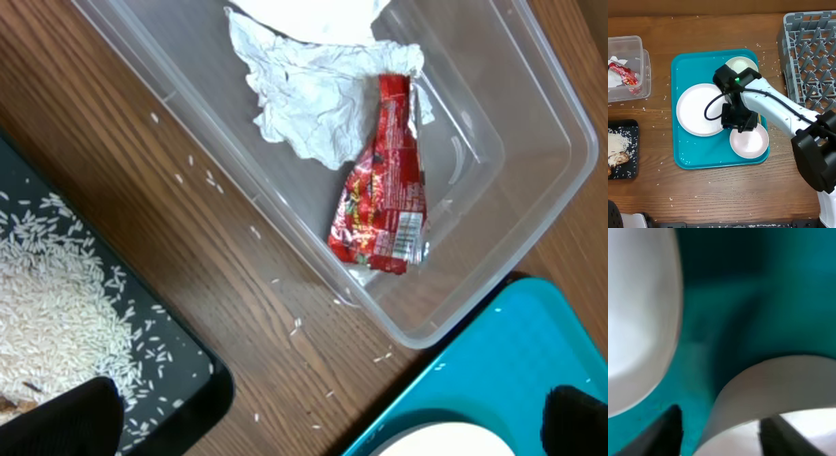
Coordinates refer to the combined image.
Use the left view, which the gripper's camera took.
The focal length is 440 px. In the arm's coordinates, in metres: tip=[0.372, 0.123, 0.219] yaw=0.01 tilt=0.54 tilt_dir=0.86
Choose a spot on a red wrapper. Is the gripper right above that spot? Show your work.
Red wrapper: pixel (386, 179)
Spot straight below the gripper: (211, 276)
Offset right in the image ≈ 0.116 m
Offset up in the image ≈ 0.069 m
Image right, in the arm's axes = (cos(yaw), sin(yaw)) = (cos(0.01), sin(0.01)) = (1.000, 0.010)
Image up, in the arm's axes = (-sin(yaw), cos(yaw)) = (-0.010, 1.000)
Move = offset right × image right + offset up × image up = 0.116 × (1.000, 0.010) + 0.069 × (-0.010, 1.000) = (0.115, 0.070) m
New position = tip + move = (0.372, 0.123) + (0.115, 0.070) = (0.487, 0.193) m
Length of the move = √(0.115² + 0.070²) = 0.135 m
Lined up (within 0.02 m)? 0.135 ≥ 0.02, so no
